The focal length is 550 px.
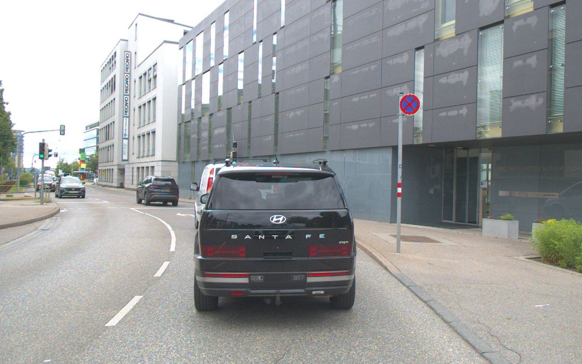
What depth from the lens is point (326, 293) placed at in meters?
5.79

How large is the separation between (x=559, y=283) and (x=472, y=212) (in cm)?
1427

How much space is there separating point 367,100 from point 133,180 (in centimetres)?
5301

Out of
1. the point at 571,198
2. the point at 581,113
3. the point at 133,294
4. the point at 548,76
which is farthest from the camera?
the point at 571,198

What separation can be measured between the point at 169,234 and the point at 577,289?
1068cm

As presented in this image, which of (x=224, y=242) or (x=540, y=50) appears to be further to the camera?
(x=540, y=50)

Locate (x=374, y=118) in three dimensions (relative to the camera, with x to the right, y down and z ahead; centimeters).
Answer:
(326, -238, 2138)

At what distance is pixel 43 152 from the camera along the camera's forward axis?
29982 millimetres

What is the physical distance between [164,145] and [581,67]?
151ft

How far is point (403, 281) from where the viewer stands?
835 cm

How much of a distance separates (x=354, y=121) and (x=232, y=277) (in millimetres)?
17517

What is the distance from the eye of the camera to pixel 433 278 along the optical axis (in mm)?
8438

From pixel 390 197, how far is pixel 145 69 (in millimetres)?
49277

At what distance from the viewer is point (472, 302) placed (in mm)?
6813

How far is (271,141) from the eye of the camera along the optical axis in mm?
30246

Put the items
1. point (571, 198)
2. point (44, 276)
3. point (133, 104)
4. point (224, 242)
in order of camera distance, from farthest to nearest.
point (133, 104), point (571, 198), point (44, 276), point (224, 242)

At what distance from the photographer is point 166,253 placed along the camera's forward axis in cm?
1145

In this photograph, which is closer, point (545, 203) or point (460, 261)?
point (460, 261)

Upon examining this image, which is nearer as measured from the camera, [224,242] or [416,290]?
[224,242]

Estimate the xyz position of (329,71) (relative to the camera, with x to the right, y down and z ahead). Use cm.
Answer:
(175, -472, 2463)

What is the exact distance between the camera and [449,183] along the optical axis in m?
21.7

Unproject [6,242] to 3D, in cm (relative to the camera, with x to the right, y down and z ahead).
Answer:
(-729, 148, 1420)

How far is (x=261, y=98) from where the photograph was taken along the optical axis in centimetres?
3221
